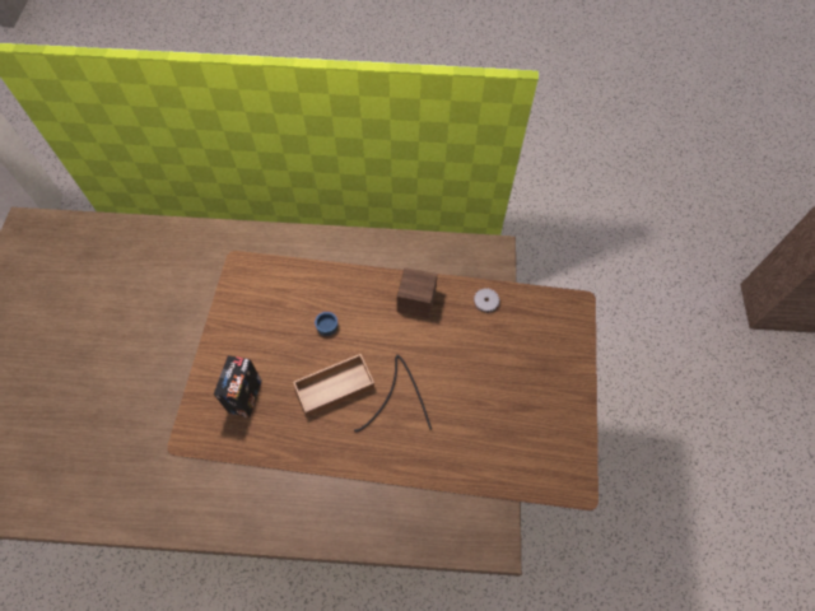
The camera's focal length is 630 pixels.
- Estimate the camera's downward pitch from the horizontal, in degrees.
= 62
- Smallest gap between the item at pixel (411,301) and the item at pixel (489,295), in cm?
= 6.8
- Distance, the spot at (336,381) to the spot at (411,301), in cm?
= 18.0
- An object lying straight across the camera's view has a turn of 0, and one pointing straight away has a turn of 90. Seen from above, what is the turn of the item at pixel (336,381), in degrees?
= 25
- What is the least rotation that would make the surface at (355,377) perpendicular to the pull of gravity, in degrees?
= 0
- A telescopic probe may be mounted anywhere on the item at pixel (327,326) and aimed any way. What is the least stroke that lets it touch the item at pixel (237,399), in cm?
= 12.2
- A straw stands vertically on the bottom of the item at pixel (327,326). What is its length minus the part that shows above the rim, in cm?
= 1.5
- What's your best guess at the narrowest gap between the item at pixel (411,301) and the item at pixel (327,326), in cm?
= 10.3
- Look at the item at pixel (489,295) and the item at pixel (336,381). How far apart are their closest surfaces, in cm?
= 21.8
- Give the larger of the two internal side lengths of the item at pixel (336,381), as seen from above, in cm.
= 11.3
